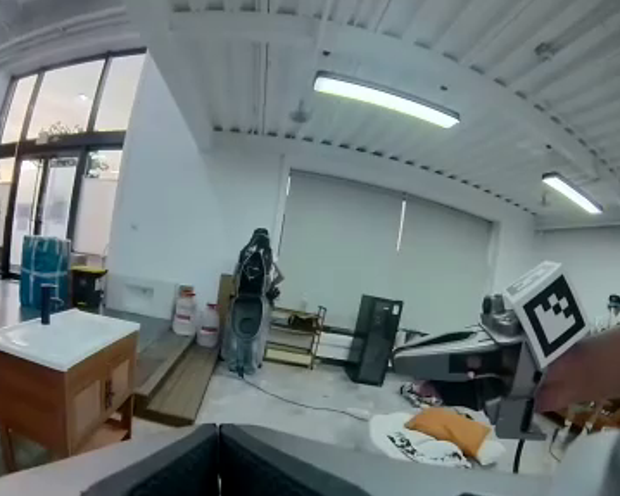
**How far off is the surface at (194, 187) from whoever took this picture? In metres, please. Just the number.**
3.25

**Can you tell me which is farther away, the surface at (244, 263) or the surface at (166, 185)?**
surface at (166, 185)

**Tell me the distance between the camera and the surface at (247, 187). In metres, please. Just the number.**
3.42

